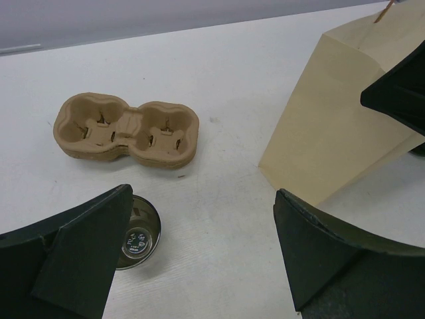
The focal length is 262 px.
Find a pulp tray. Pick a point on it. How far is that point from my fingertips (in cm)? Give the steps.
Where the fingertips would meet: pixel (202, 193), depth ~ 14.9 cm
Pulp tray: pixel (126, 130), depth ~ 39.5 cm
Ahead = object depth - fingertip depth = 39.5 - 14.9 = 24.6 cm
Right of the fingertips ~ -12.2 cm
Down from the fingertips ~ -6.6 cm
Straight-line distance = sqrt(ahead**2 + right**2 + down**2) = sqrt(24.6**2 + (-12.2)**2 + (-6.6)**2) = 28.2 cm
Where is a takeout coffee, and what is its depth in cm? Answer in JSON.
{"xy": [137, 234], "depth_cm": 39.2}
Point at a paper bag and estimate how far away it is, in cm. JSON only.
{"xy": [328, 133], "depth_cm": 27.6}
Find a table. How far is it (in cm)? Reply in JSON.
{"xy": [219, 59], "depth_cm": 56.8}
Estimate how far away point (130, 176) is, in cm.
43.4
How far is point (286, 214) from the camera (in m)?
0.125
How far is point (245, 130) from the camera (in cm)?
49.4
